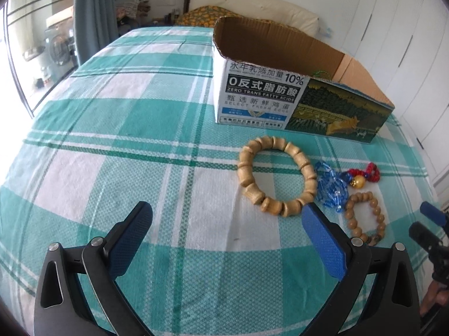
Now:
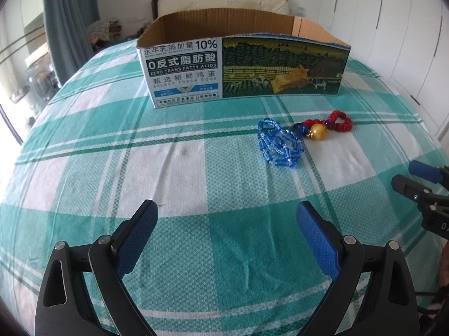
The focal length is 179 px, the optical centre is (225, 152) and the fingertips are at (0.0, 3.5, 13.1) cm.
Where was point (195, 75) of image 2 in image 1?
[271, 103]
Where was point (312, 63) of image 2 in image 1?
[364, 116]
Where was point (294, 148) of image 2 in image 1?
[342, 195]
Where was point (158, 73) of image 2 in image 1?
[236, 91]
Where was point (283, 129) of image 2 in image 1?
[336, 176]
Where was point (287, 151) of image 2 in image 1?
[338, 199]
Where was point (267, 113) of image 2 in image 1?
[321, 154]
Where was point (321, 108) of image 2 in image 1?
[359, 157]
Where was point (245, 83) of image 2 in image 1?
[308, 122]
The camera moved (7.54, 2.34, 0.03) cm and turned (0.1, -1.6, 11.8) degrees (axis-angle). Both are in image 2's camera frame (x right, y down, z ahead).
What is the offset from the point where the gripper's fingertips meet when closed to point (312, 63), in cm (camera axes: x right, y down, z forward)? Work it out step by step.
Same point in image 1: (364, 116)
Lens distortion: too large to triangulate
Depth ≈ 18.7 cm
Right of the camera ≈ 11.0 cm
Down from the camera ≈ -11.4 cm
From the fingertips = (right, down, depth) - fingertips = (11.0, -11.4, 18.7) - (0.0, 3.5, 13.1) = (11.0, -14.9, 5.6) cm
Between the fingers? no
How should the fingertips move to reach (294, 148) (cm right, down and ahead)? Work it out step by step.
Same point in image 1: (342, 195)
Lens distortion: too large to triangulate
Depth ≈ 15.4 cm
Right of the camera ≈ 6.2 cm
Down from the camera ≈ -0.3 cm
From the fingertips = (right, down, depth) - fingertips = (6.2, -0.3, 15.4) - (0.0, 3.5, 13.1) = (6.2, -3.8, 2.3) cm
Between the fingers? no
